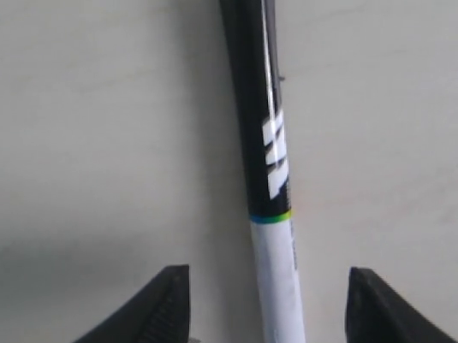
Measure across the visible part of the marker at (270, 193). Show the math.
Actual span ~ 1.4 cm
Endpoints: (247, 196), (289, 191)
Span in pixels = sqrt((289 - 247)**2 + (196 - 191)**2) = 42 px
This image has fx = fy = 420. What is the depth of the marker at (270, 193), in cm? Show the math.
Distance = focal length * actual span / span in pixels = 420 * 1.4 / 42 = 14.0 cm
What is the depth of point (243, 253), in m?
0.156
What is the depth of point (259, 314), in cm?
16.4
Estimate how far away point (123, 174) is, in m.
0.143
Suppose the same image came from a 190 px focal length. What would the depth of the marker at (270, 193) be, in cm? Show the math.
Distance = focal length * actual span / span in pixels = 190 * 1.4 / 42 = 6.3 cm
